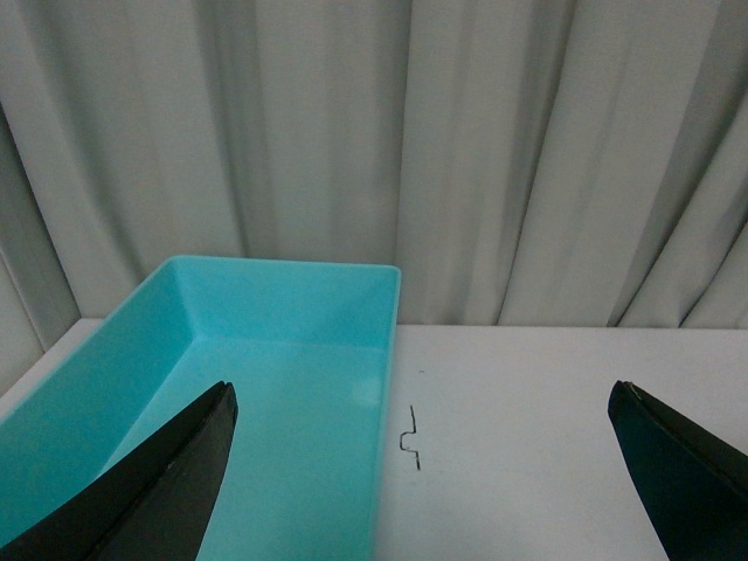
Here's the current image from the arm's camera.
I need to line up with the turquoise bin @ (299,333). How far sideways?
3.5 inches left
Tool tip moves 20 inches along its heading. Still short of the turquoise bin afterwards?
Nope
